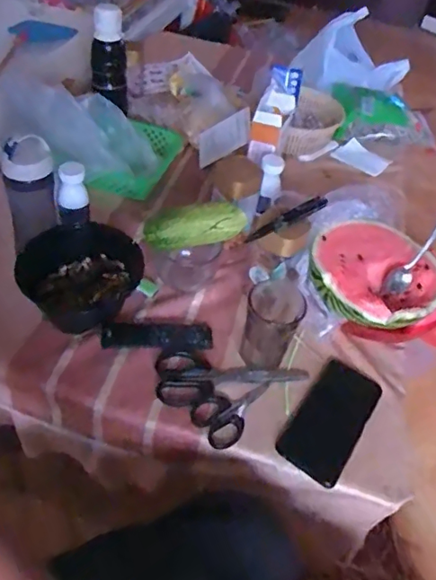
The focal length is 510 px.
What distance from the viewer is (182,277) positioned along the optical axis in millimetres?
779

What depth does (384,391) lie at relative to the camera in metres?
0.704

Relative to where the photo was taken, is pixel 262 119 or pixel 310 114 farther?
pixel 310 114

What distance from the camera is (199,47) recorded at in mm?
1347

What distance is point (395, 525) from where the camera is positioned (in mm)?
1095

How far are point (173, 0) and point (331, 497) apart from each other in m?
1.747

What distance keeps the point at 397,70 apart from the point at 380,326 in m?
0.811

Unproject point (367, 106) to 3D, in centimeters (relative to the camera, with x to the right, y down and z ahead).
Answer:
(32.9, -40.7, 110.3)

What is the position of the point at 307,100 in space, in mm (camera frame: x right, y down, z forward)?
(207, -439, 1144)

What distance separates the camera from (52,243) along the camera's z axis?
28.19 inches

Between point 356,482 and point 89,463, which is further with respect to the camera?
point 89,463

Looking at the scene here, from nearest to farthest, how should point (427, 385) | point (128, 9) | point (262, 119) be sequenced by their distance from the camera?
point (262, 119) → point (427, 385) → point (128, 9)

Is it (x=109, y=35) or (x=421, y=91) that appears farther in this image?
(x=421, y=91)

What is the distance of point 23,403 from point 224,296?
0.317 meters

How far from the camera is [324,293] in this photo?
69.9cm

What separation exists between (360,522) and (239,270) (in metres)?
0.386

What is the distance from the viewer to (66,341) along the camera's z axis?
2.292ft

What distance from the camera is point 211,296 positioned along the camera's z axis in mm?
771

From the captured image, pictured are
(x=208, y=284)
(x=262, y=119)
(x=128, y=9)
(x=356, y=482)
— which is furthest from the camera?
(x=128, y=9)

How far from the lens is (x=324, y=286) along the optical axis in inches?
27.51

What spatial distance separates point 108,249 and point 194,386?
23.3 cm

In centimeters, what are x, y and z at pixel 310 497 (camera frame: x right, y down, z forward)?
(10.8, 24.3, 64.9)
